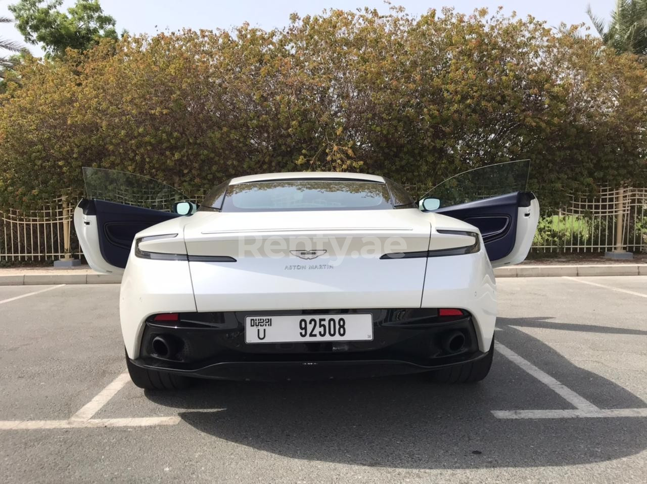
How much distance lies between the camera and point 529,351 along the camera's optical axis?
4.19m

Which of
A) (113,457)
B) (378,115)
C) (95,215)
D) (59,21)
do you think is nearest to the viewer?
(113,457)

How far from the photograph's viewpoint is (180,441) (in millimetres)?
2580

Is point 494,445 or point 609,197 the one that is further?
point 609,197

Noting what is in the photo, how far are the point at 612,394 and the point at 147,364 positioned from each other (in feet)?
8.94

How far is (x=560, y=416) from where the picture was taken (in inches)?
111

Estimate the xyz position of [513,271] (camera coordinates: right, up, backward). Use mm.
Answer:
(3442, -527, -9469)

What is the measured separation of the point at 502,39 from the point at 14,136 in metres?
10.2

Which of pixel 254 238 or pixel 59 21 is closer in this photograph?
pixel 254 238

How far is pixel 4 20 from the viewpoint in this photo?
50.5ft

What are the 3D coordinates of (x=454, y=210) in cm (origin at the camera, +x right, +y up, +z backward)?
(104, 25, -415)

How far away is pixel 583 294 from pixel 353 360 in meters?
5.98

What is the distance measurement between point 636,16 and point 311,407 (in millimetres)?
29411

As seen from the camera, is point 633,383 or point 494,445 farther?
point 633,383

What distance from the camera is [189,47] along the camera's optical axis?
11.1m

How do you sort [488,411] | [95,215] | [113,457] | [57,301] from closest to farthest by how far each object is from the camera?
[113,457] < [488,411] < [95,215] < [57,301]

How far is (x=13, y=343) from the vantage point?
4.69m

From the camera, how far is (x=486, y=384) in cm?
338

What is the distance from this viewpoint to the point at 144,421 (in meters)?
2.83

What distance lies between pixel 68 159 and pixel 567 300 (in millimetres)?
9820

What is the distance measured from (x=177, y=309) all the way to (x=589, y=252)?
11.7 meters

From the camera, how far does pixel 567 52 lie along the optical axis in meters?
11.0

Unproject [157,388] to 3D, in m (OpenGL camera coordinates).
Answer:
(-1.01, -0.90, -3.20)
